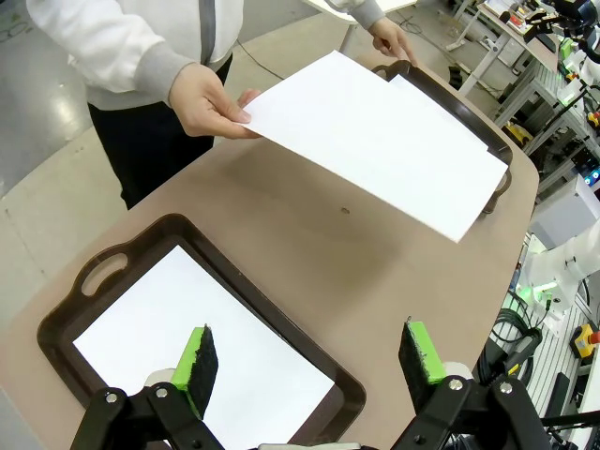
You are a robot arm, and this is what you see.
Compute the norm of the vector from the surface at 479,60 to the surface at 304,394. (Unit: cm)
362.0
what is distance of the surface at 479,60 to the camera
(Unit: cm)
283.7
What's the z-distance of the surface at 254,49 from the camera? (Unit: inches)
81.4
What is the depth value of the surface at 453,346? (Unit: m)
0.513
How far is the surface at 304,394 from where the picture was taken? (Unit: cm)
42.5
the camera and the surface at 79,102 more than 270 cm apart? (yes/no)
no
